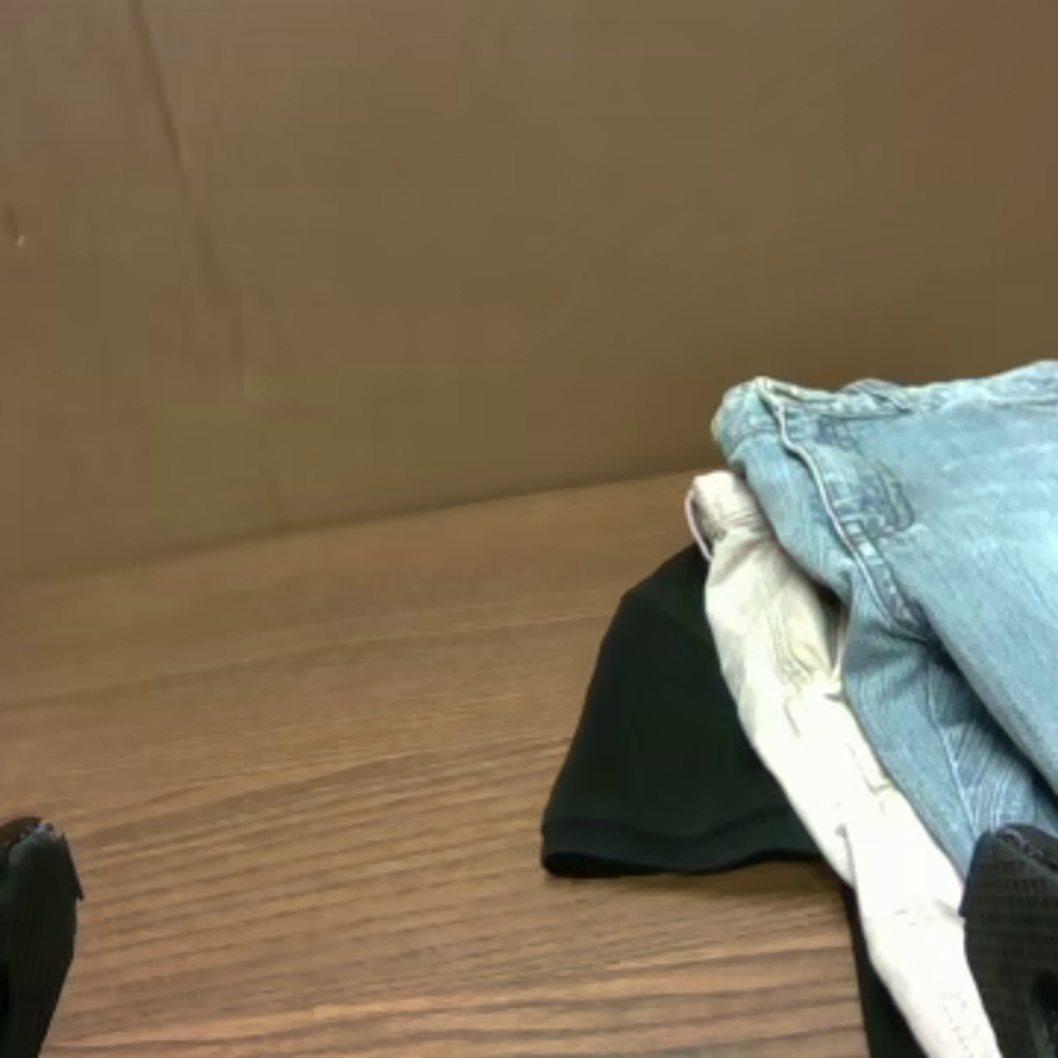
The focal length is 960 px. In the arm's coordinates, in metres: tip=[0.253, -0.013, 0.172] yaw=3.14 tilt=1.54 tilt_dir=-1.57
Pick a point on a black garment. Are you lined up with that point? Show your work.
Black garment: pixel (665, 806)
Where the gripper would land if lowered vertically: below the image
Error right in the image ≈ 0.028 m
Error up in the image ≈ 0.199 m
Image right, in the arm's axes = (cos(yaw), sin(yaw)) = (cos(3.14), sin(3.14)) = (-1.000, 0.002)
Image up, in the arm's axes = (-sin(yaw), cos(yaw)) = (-0.002, -1.000)
Move = error right × image right + error up × image up = 0.028 × (-1.000, 0.002) + 0.199 × (-0.002, -1.000) = (-0.028, -0.199) m
Goal = tip + move = (0.253, -0.013) + (-0.028, -0.199) = (0.225, -0.212) m
Length of the move = √((-0.028)² + (-0.199)²) = 0.201 m
Lined up (within 0.02 m)? 0.201 ≥ 0.02, so no
